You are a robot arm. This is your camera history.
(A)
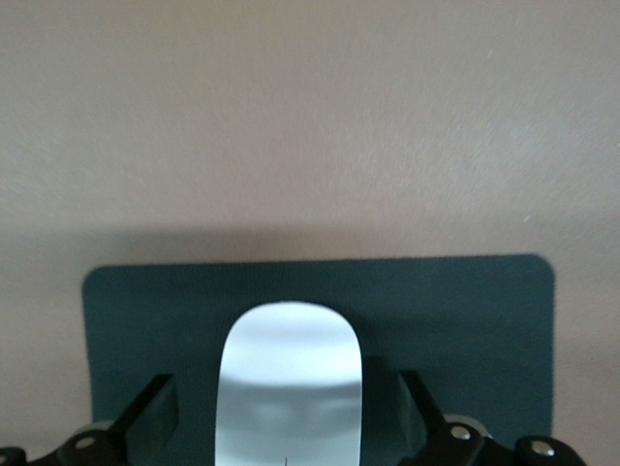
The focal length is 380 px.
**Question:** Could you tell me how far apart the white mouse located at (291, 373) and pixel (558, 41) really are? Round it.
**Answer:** 17 centimeters

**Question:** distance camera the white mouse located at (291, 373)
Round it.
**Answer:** 15 centimeters

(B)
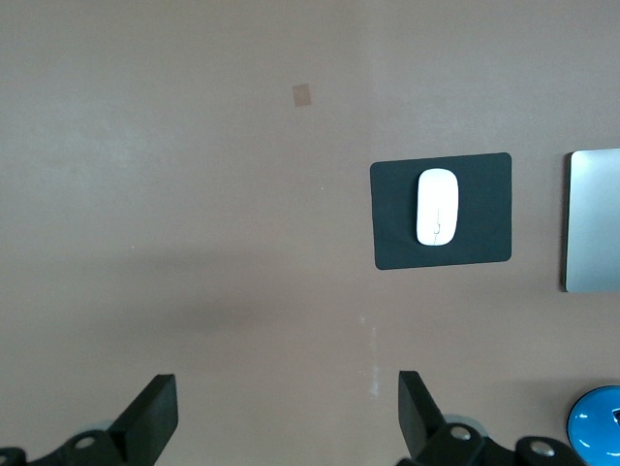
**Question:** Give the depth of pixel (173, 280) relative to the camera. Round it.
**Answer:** 59 centimeters

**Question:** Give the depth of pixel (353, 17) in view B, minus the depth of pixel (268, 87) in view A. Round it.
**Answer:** 36 centimeters

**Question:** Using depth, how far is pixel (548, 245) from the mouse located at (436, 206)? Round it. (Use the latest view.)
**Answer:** 19 centimeters

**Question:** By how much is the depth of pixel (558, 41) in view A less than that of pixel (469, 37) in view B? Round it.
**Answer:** 37 centimeters

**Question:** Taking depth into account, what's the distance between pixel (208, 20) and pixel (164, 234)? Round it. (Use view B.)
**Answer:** 32 centimeters

